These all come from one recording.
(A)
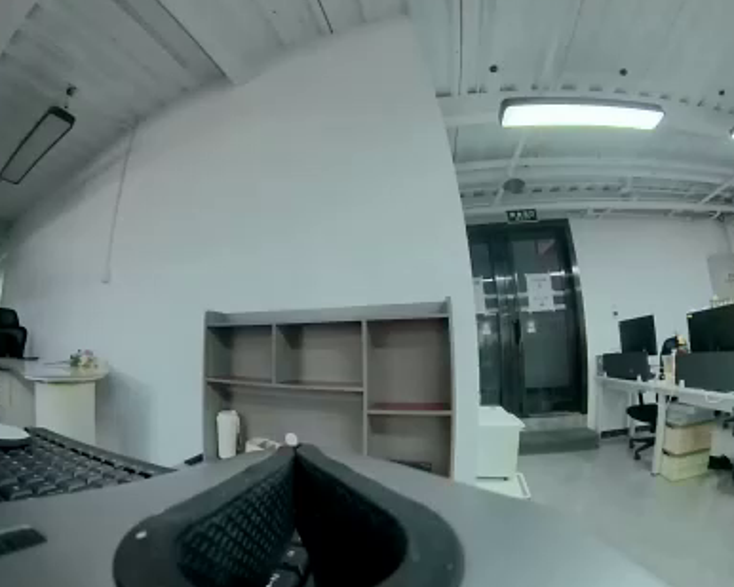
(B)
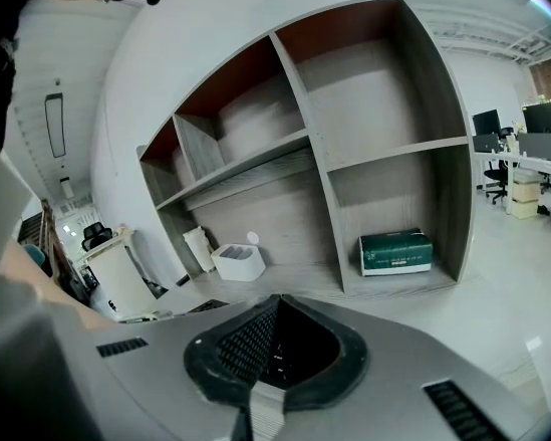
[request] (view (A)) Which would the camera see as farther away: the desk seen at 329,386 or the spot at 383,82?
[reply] The spot at 383,82.
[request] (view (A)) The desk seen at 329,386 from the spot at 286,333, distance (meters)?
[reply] About 0.26 m.
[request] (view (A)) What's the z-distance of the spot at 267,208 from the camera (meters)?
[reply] About 1.16 m.
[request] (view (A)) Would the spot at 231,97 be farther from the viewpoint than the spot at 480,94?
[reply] No.
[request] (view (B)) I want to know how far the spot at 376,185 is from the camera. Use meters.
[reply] About 0.30 m.
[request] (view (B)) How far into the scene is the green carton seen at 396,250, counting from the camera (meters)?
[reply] About 0.27 m.
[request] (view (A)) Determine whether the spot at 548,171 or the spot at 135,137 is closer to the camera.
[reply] The spot at 135,137.
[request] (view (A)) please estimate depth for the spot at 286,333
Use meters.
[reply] About 0.98 m.
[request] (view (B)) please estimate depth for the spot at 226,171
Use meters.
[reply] About 0.31 m.
